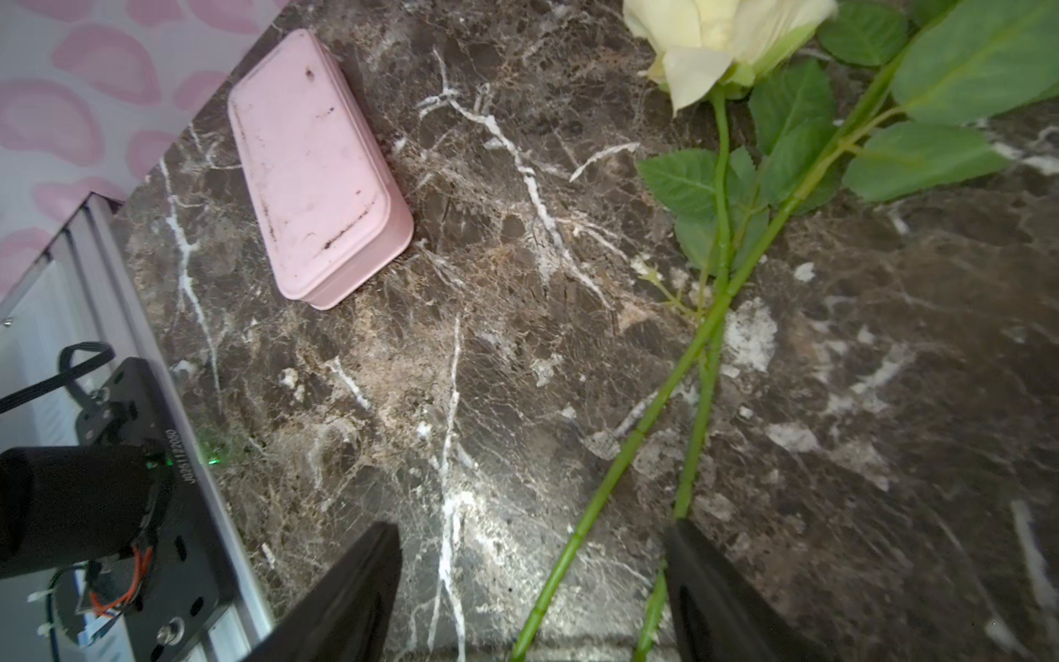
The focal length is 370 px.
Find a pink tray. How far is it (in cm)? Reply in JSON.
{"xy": [332, 212], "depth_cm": 22.4}
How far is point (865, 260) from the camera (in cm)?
16.3
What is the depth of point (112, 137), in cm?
36.5
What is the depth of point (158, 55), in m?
0.35
